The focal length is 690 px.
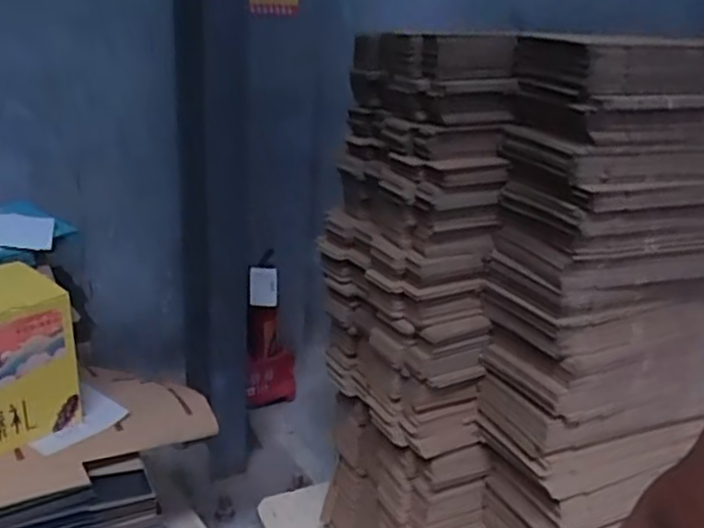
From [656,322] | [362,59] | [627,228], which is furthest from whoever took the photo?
[362,59]

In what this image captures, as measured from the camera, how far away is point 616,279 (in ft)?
3.60

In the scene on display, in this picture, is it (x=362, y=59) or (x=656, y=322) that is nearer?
(x=656, y=322)

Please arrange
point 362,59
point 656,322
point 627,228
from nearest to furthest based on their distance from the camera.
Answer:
point 627,228, point 656,322, point 362,59

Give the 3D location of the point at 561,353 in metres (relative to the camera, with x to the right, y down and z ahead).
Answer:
(0.335, 0.144, 1.101)

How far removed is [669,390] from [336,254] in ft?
2.20

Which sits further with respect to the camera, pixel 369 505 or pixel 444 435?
pixel 369 505

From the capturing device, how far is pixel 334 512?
1.54 m

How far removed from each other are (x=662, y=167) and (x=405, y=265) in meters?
0.43

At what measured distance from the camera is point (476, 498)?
1.29 metres

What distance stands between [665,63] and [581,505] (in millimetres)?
710

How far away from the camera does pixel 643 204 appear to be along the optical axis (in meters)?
1.06

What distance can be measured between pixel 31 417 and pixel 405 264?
726 mm

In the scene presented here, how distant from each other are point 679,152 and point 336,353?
29.72 inches

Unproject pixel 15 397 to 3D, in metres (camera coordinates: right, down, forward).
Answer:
(-0.585, 0.232, 1.158)

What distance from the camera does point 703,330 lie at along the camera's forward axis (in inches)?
48.83

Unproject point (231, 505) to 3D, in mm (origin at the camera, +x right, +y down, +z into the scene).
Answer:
(-334, 671, 1850)

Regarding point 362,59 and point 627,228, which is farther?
point 362,59

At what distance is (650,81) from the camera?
100.8 centimetres

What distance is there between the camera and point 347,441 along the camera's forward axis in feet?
5.29

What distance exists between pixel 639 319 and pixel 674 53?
0.42 metres

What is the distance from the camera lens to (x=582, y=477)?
3.803 ft

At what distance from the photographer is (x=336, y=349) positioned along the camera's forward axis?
1.48 metres
